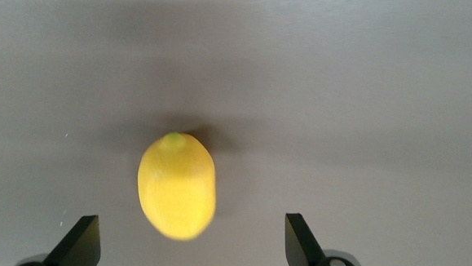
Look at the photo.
Work out how far the lemon @ x=175, y=180 is from the camera's viewpoint. Tell me briefly.
Answer: Close to 226 millimeters.
What's the biggest dimension of the lemon @ x=175, y=180? Answer in a sentence.
Answer: I'd guess 83 millimeters.
Set the gripper width for the lemon @ x=175, y=180: how wide is it? Tell me briefly.
Answer: Somewhere near 57 millimeters.
